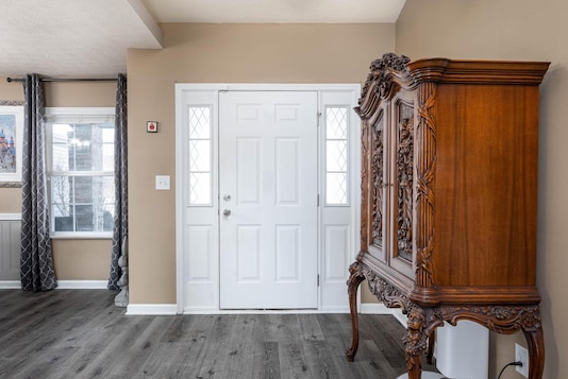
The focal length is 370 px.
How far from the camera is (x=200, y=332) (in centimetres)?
293

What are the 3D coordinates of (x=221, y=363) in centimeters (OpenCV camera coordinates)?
(-41, 115, 241)

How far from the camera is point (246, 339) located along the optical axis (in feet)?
9.21

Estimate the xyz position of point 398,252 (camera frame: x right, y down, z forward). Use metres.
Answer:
(0.55, 0.30, 1.80)

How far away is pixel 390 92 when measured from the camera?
1.86m

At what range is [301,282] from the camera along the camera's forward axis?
3.41 meters

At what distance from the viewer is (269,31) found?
3347mm

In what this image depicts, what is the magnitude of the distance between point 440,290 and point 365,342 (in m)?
1.48

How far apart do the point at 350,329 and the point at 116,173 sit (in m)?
2.88

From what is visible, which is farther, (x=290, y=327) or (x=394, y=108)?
(x=290, y=327)

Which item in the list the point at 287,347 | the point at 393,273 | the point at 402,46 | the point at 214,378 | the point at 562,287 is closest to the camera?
the point at 562,287

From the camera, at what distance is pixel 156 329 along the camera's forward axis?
297cm

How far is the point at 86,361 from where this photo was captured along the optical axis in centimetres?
241

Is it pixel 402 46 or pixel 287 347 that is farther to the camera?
pixel 402 46

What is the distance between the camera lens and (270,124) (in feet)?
11.1

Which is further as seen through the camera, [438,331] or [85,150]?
[85,150]

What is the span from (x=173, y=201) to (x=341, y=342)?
1855 mm

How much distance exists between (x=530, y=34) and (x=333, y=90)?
6.00ft

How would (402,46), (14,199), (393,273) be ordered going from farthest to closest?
(14,199)
(402,46)
(393,273)

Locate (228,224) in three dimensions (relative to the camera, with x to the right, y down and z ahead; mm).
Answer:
(-517, 324, 3379)

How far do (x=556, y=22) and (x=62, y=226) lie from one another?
15.4 ft

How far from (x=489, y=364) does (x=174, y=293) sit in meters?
2.48

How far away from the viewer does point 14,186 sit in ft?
13.6
